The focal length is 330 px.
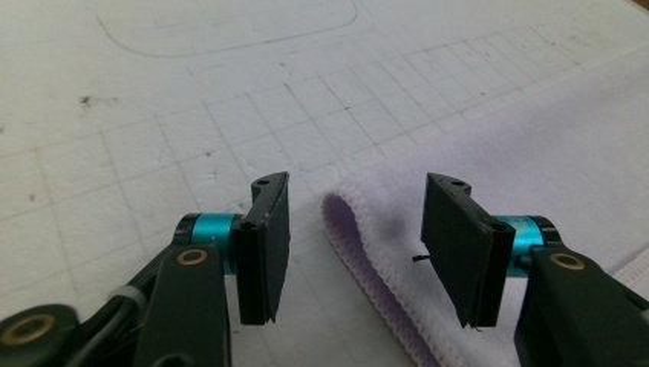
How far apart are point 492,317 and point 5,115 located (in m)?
0.165

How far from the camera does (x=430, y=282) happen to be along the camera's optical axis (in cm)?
10.7

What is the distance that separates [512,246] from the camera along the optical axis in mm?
69

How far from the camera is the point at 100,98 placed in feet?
0.428

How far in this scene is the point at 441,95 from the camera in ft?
0.598

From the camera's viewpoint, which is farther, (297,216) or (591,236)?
(591,236)

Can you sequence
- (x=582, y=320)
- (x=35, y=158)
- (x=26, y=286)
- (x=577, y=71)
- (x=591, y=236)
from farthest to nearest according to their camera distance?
1. (x=577, y=71)
2. (x=591, y=236)
3. (x=35, y=158)
4. (x=26, y=286)
5. (x=582, y=320)

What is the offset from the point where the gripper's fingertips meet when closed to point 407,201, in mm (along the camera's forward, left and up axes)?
(8, -21, 1)

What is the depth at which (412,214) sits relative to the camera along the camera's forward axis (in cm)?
12.0

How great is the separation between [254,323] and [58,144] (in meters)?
0.100

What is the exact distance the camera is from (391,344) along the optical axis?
10.4 cm

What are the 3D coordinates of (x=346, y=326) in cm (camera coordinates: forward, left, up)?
(10.4, -0.7, -4.5)

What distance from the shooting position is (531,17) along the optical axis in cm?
26.8

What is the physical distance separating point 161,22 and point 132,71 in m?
0.038

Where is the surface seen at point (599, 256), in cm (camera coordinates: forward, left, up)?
(14.4, -12.0, -3.2)

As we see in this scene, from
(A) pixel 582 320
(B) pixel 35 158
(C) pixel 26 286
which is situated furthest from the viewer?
(B) pixel 35 158

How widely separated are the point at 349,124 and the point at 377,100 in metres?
0.025

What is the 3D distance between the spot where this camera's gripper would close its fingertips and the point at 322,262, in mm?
22

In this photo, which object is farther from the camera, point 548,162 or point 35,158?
point 548,162

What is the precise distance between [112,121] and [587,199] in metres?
0.216

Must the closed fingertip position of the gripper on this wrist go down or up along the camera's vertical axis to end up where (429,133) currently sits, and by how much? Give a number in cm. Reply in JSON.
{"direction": "up", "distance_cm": 3.2}

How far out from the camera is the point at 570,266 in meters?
0.064

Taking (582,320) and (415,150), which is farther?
(415,150)

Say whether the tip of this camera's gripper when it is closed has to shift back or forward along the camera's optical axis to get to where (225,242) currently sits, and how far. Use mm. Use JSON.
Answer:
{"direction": "back", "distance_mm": 39}

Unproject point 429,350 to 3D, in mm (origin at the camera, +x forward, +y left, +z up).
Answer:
(105, -33, -53)

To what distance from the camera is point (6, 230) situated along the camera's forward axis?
97mm
